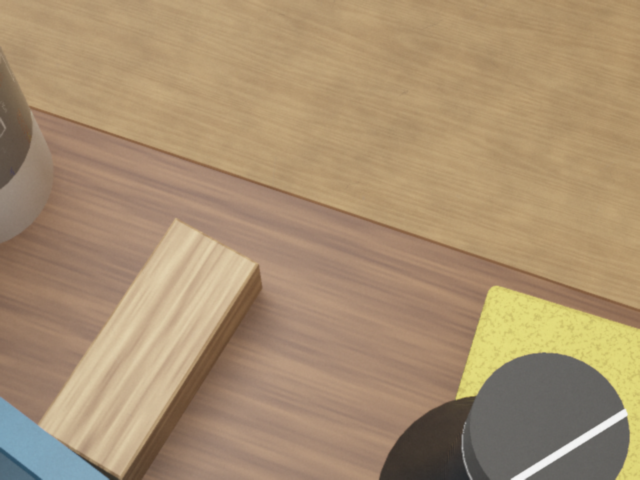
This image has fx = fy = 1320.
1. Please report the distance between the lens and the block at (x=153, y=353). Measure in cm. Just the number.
46
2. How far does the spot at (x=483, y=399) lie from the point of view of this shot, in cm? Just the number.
25
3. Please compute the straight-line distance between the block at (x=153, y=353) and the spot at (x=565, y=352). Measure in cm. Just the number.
15
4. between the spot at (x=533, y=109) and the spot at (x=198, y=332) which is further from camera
spot at (x=533, y=109)
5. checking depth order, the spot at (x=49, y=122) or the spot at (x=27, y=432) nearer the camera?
spot at (x=27, y=432)
